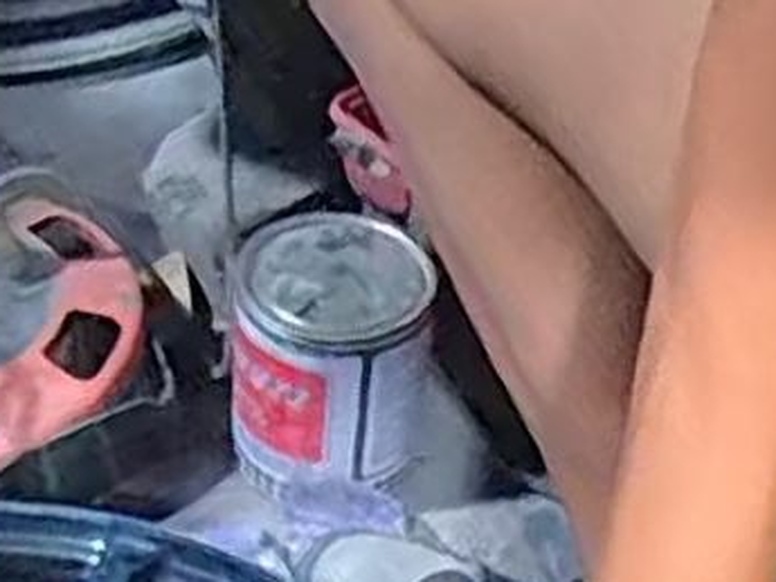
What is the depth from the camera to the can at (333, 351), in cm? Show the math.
Edge pixels: (331, 211), (331, 478)
Actual size across the line of sight ≈ 14.7 cm
Size in pixels = 478 - 211 = 267 px
Focal length ≈ 1380 px
Depth = focal length × actual size / size in pixels = 1380 × 14.7 / 267 = 76.0 cm
